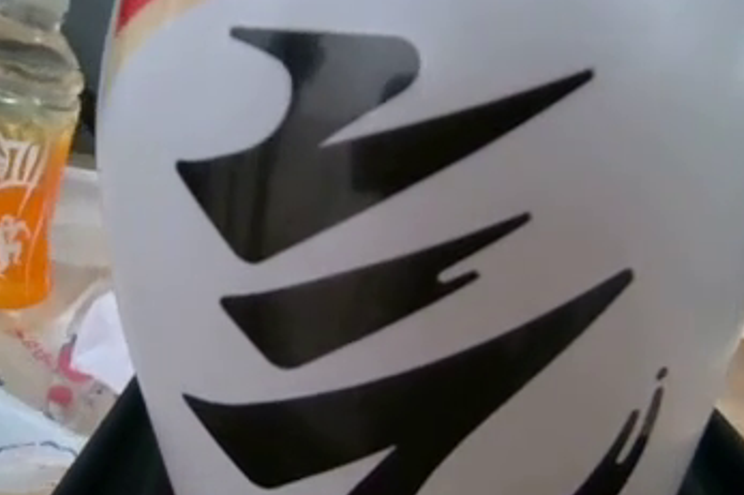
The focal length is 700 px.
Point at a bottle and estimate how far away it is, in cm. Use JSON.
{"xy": [440, 333], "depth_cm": 6.0}
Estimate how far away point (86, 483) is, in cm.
8.6
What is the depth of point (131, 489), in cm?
8.8
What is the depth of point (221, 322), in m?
0.06
